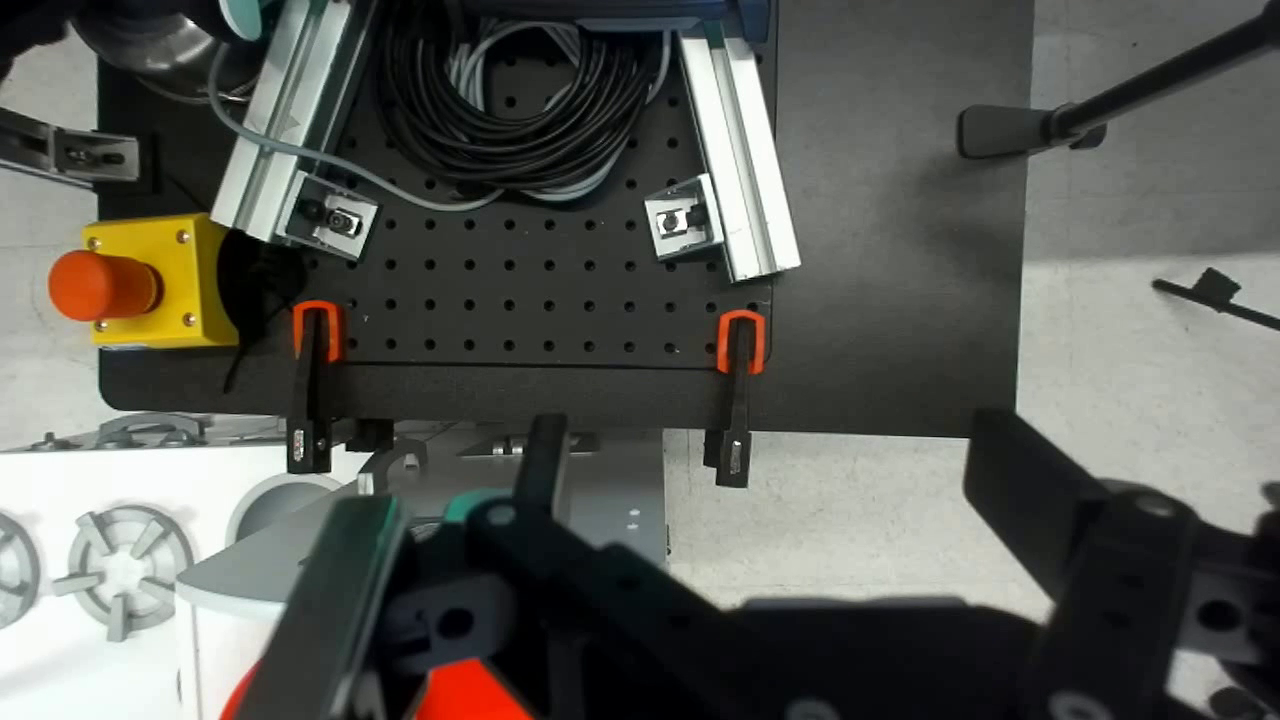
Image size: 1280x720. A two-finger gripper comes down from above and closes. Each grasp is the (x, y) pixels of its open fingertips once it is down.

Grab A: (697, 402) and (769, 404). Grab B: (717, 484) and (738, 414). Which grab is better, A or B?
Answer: A

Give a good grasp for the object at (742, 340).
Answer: [[706, 395], [760, 395]]

